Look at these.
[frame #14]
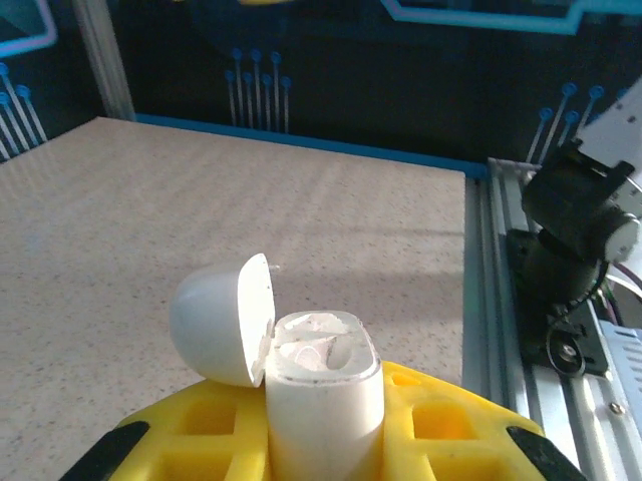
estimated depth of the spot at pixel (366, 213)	52 cm
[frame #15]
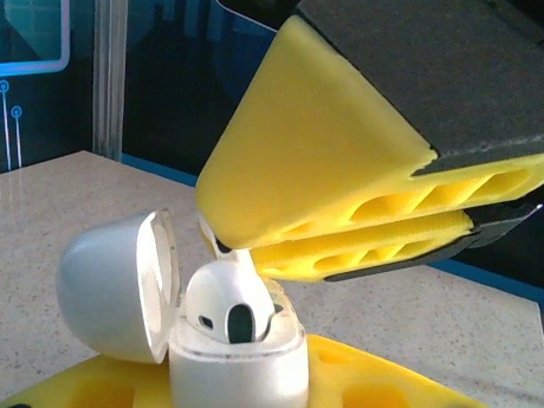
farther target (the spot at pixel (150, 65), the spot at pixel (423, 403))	The spot at pixel (150, 65)
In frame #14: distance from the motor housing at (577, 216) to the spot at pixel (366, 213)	26 cm
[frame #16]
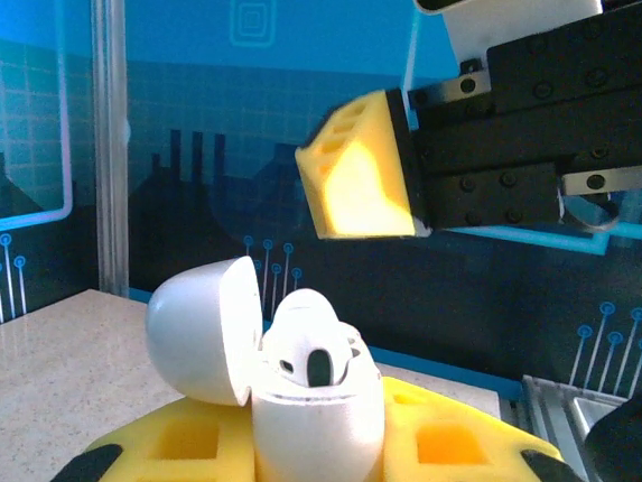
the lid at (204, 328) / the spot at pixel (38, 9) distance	76 cm
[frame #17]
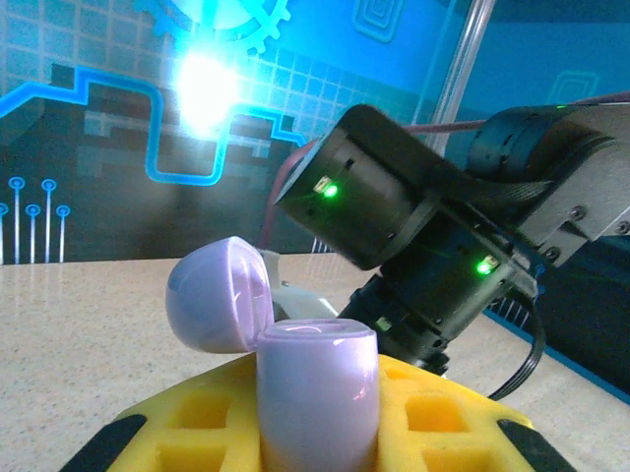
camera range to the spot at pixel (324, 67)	73 cm
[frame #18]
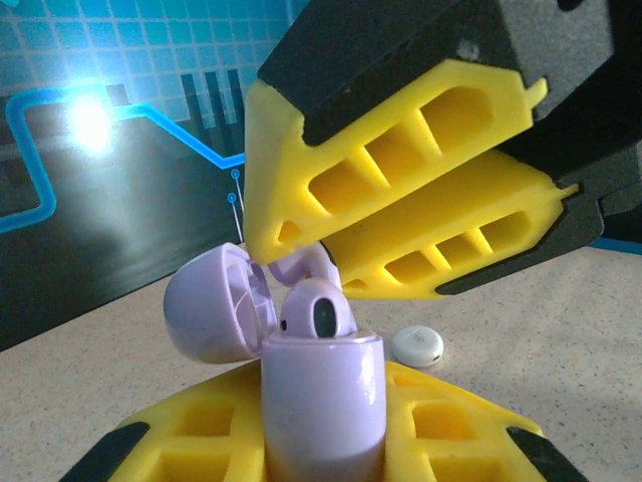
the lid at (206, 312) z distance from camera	6 cm
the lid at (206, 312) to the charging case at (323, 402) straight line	2 cm
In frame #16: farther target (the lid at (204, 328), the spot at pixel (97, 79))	The spot at pixel (97, 79)
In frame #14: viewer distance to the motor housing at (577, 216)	31 cm
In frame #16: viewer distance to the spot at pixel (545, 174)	16 cm
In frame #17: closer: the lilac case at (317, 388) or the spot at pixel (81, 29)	The lilac case at (317, 388)
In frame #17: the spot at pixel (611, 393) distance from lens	66 cm
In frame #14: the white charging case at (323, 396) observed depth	6 cm
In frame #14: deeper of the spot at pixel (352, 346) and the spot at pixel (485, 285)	The spot at pixel (485, 285)
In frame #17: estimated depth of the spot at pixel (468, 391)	7 cm
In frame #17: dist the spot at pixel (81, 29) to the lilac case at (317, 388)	62 cm
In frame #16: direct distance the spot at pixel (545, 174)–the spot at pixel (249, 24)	61 cm
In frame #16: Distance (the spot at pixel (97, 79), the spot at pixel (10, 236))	29 cm
